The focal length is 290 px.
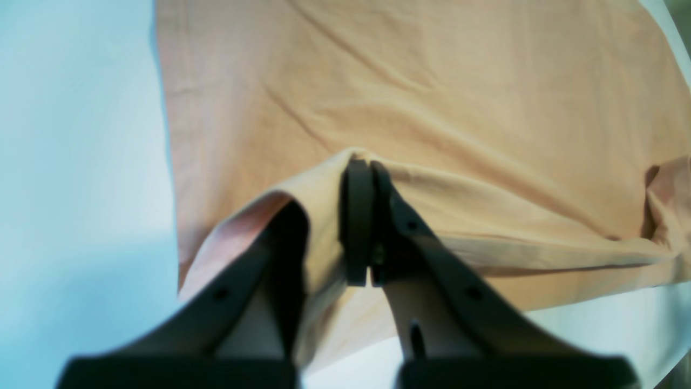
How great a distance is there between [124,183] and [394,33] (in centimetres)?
25.1

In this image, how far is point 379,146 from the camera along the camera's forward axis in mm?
247

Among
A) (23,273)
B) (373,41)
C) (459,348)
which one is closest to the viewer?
(459,348)

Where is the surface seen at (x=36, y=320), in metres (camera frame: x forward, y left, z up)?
(0.162, 0.178, -0.070)

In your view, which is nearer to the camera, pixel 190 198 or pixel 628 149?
pixel 190 198

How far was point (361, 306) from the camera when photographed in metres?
0.190

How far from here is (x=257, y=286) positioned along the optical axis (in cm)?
6.7

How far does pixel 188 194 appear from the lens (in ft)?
0.643

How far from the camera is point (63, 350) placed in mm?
162

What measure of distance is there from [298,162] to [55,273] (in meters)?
0.160

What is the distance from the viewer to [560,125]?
0.324m

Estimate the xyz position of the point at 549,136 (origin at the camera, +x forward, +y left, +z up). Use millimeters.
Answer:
(315, -214, 66)

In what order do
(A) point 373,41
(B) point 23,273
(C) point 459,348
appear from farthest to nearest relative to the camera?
(A) point 373,41
(B) point 23,273
(C) point 459,348

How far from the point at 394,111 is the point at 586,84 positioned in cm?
26.9

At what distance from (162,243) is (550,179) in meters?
0.347

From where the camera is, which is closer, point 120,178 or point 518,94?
point 120,178

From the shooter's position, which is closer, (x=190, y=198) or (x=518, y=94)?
(x=190, y=198)

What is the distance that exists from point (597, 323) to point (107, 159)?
426 mm

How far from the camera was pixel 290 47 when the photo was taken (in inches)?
9.40

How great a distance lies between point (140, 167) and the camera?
192 mm

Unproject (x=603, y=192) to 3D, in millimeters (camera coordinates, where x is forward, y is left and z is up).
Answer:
(323, -281, 6)

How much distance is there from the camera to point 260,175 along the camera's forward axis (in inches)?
8.43

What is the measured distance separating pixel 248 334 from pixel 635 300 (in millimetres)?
393
